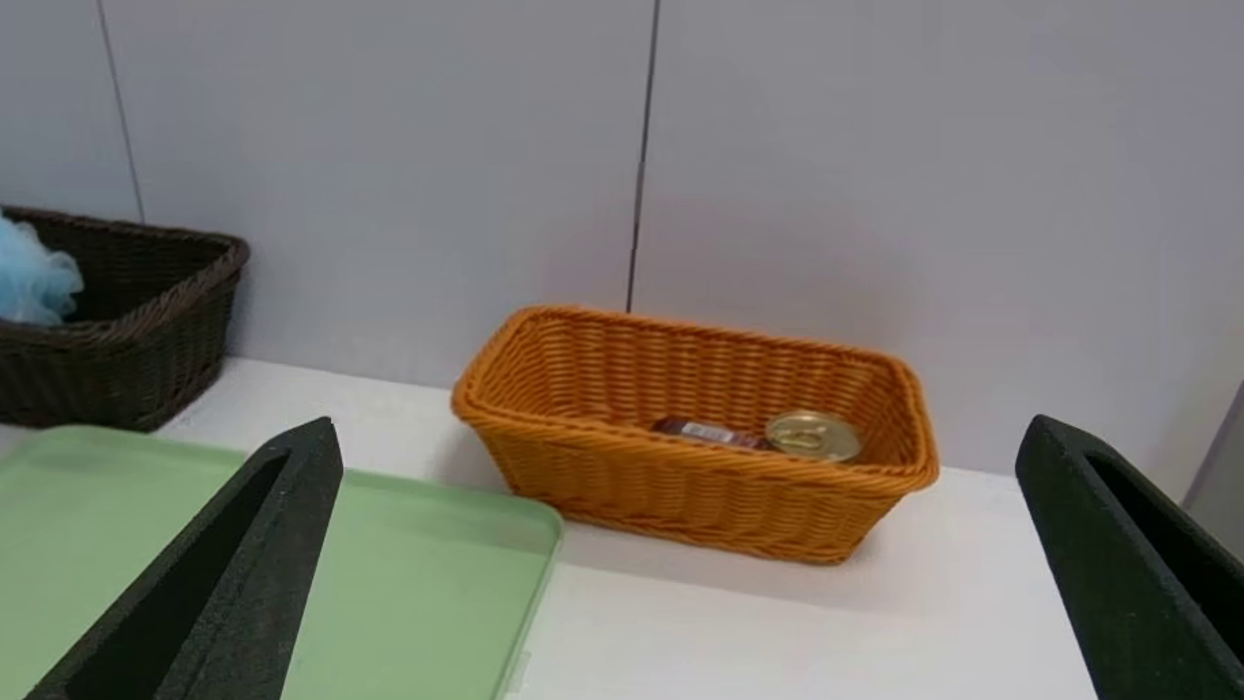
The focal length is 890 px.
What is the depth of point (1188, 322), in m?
0.608
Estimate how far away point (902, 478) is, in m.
0.489
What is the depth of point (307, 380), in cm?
73.2
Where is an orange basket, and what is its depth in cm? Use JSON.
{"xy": [583, 371], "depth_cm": 67.9}
